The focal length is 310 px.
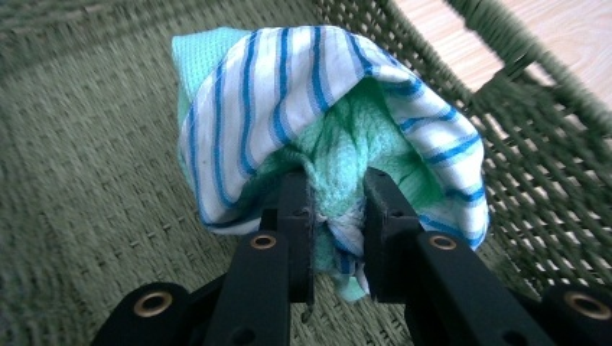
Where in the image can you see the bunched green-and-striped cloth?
(325,114)

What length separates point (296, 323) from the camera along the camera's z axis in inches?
7.65

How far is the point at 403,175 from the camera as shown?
11.7 cm

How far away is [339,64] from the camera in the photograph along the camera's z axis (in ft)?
0.283

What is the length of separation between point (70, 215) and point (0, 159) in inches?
2.41

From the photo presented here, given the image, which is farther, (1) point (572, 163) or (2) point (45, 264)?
(2) point (45, 264)

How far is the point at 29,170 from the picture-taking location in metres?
0.206

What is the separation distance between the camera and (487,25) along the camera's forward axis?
14.9 cm

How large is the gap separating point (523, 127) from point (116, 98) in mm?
266

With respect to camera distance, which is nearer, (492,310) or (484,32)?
(492,310)

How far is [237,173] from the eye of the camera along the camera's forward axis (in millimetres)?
97

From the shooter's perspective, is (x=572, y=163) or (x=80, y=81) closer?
(x=572, y=163)

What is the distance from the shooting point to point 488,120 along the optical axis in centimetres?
18.1

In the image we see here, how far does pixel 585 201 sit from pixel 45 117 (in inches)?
13.24

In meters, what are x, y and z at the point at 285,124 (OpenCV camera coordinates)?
(-0.006, -0.014, 0.089)

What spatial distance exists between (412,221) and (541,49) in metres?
0.121

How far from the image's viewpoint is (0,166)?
20.3 centimetres

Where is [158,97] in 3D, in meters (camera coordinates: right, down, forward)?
(-0.112, -0.057, 0.235)
